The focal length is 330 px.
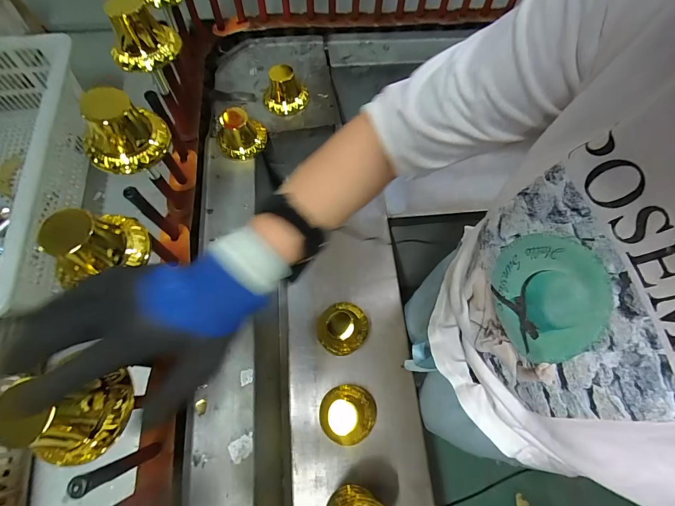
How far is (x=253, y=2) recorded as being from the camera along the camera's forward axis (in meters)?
0.790

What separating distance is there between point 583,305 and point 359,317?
46.8 centimetres

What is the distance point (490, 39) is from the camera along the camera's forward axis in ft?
0.795

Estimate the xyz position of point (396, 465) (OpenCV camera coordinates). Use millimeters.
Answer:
(111, 404, 633)

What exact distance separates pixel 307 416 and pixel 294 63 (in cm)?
76.9

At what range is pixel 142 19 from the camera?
44.0 cm

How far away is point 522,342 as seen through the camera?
25.4 cm

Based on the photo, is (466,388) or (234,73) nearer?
(466,388)

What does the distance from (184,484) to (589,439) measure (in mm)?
476

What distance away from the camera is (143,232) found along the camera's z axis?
1.231ft

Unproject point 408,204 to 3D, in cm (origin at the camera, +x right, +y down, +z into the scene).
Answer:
(17.6, -12.0, 82.6)

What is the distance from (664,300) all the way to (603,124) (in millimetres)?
107

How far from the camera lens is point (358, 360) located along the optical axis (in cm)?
70.2

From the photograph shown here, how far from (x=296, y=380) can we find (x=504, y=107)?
59.7 cm

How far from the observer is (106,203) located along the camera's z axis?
2.020 ft

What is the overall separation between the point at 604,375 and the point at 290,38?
2.962ft

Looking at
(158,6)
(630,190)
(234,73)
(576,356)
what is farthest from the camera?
(234,73)

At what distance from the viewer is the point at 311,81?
2.481 feet

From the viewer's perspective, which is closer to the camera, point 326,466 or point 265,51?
point 326,466

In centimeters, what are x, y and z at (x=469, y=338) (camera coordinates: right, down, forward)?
(13.0, 8.5, 33.0)

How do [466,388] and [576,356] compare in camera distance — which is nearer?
[576,356]

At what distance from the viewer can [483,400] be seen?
0.390m

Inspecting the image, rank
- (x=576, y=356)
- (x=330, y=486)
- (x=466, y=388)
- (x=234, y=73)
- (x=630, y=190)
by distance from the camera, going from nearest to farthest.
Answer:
(x=630, y=190)
(x=576, y=356)
(x=466, y=388)
(x=330, y=486)
(x=234, y=73)
